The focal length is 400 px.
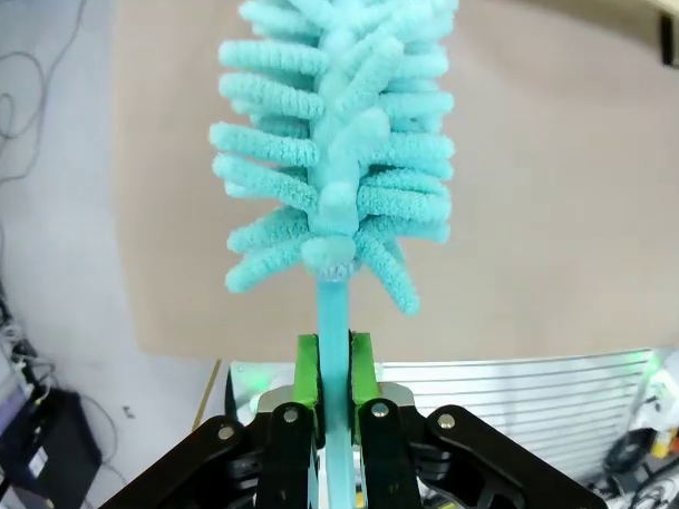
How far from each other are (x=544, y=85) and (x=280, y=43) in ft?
1.194

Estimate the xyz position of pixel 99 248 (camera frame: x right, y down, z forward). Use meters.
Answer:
(-0.892, -0.025, 1.328)

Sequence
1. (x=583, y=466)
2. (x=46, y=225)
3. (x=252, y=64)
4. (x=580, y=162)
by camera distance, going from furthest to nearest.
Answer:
(x=46, y=225) > (x=583, y=466) > (x=580, y=162) > (x=252, y=64)

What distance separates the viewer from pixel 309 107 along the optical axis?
0.307 ft

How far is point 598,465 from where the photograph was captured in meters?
0.768

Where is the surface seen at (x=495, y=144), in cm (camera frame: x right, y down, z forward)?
(15.5, -11.0, 37.4)

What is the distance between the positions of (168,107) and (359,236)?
1.065ft

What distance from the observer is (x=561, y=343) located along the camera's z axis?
1.514ft

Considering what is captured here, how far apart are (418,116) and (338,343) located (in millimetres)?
72

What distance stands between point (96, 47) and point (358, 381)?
146.6 centimetres

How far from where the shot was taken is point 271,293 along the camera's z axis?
422mm

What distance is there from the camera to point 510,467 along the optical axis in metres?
0.082

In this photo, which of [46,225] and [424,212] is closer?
[424,212]

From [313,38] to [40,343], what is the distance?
1986mm

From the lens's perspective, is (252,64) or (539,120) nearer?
(252,64)

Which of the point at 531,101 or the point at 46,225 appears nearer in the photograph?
the point at 531,101

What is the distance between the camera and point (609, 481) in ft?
2.510

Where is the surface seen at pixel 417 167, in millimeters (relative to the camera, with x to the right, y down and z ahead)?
(22, -25, 112)

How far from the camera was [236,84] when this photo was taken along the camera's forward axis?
91mm

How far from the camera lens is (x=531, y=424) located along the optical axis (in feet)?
2.276

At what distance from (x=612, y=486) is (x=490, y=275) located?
2.824 feet

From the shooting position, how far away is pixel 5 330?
1377 millimetres

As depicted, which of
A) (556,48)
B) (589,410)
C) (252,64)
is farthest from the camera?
(589,410)
